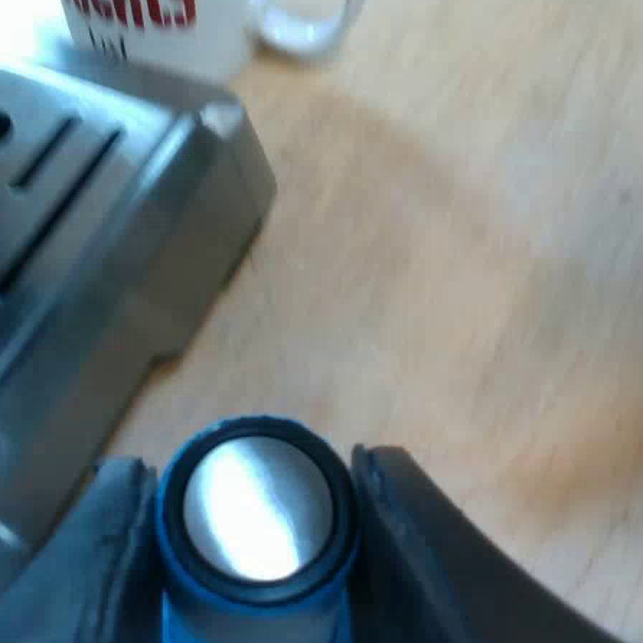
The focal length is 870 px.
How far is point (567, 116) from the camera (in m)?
0.32
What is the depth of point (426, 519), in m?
0.09
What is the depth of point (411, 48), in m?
0.35
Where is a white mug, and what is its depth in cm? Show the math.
Pixel: (193, 16)
Endpoints: (67, 20), (353, 20)
Span in pixels = 353 - 67 = 286 px
True span: about 10.8 cm
Depth = focal length * true span / span in pixels = 870 * 10.8 / 286 = 32.9 cm
